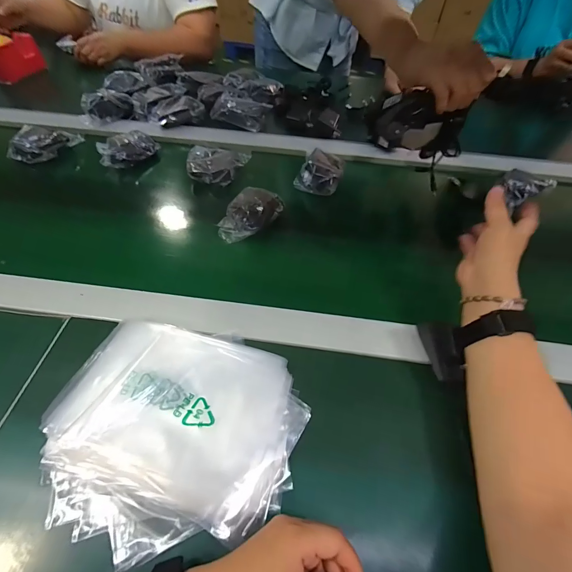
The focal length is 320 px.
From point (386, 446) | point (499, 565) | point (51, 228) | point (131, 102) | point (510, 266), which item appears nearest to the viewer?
point (499, 565)

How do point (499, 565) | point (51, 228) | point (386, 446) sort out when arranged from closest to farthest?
point (499, 565) < point (386, 446) < point (51, 228)

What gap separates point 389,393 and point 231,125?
64.3 centimetres

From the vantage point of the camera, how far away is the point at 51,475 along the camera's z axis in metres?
0.300

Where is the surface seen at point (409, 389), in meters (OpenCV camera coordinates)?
(0.157, 0.131, 0.407)

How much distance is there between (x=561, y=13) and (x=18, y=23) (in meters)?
1.464

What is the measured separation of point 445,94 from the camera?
40.5 cm

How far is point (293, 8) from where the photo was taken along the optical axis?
84.9 cm

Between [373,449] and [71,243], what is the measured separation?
0.908 metres

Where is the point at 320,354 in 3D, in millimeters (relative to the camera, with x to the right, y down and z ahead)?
(50, 100, 471)

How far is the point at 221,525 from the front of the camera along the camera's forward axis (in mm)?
275

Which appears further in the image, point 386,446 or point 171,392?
point 386,446

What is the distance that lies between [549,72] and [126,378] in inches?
43.82

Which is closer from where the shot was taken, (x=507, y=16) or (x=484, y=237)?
(x=484, y=237)

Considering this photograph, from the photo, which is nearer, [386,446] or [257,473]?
[257,473]

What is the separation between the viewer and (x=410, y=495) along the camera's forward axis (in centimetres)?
37.1

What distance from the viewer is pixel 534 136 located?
0.923m

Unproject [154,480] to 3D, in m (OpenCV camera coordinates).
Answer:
(-0.120, 0.177, 0.292)

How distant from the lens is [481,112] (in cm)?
97.6

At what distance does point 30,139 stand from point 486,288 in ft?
2.702

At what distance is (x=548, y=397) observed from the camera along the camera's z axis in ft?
0.931

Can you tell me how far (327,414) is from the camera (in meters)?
0.453

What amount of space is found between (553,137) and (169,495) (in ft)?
4.079
